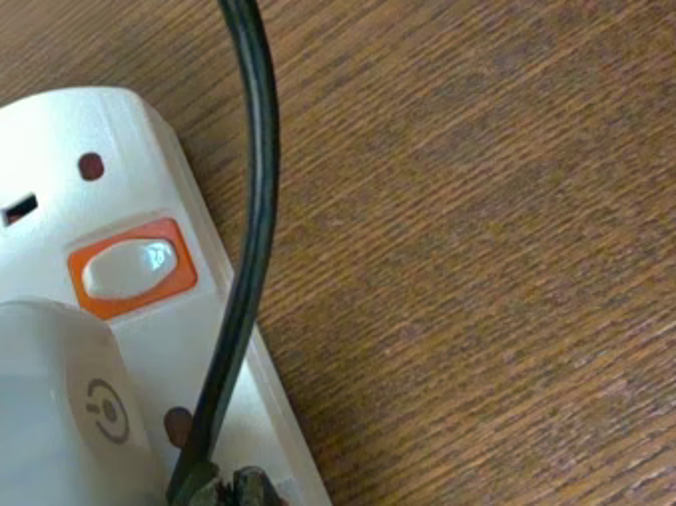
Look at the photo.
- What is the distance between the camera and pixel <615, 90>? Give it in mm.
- about 130 mm
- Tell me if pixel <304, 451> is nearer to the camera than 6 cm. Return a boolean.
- false
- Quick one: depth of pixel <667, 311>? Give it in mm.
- about 117 mm
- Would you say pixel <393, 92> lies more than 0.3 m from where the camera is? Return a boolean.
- false
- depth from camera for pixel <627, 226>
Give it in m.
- about 0.123 m
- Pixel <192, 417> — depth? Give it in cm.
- about 9.8 cm
